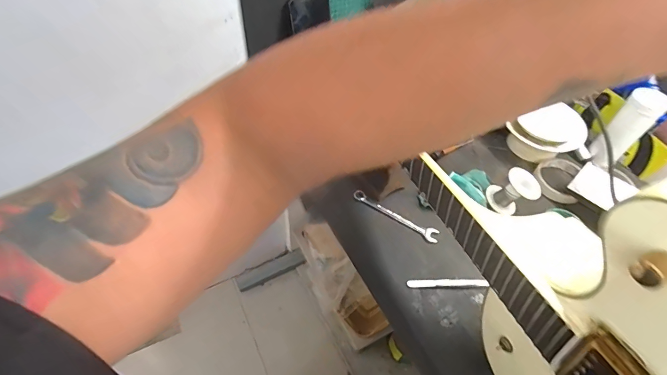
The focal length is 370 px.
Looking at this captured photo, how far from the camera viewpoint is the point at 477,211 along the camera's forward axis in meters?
0.367

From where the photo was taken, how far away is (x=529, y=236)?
343 mm

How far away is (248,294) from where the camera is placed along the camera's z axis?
1.235 m

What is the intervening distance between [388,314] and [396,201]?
0.576ft

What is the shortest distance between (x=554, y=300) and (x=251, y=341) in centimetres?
100.2

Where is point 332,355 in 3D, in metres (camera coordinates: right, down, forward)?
(-0.002, 0.528, 1.157)

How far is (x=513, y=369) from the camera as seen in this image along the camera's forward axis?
0.380 metres

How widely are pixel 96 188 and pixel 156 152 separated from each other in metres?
0.035

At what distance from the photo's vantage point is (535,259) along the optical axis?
0.326m

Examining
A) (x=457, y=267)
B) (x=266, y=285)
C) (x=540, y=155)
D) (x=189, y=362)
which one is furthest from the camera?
(x=266, y=285)

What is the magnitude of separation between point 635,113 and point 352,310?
2.252ft

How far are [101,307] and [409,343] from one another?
1.290ft

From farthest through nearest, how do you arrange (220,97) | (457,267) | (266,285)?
1. (266,285)
2. (457,267)
3. (220,97)

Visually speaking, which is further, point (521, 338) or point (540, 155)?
point (540, 155)

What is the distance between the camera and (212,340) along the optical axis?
1.087m

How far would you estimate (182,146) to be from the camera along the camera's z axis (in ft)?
0.708

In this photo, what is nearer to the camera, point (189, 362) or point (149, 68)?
point (149, 68)

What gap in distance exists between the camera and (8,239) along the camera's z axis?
16.3cm

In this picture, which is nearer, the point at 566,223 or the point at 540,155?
the point at 566,223

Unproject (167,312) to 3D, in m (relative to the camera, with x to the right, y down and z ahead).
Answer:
(-0.099, 0.075, 0.220)

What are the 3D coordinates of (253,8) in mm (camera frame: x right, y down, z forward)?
(-141, -316, 649)

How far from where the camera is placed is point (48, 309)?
0.161m

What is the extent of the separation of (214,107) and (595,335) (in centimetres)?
31.1
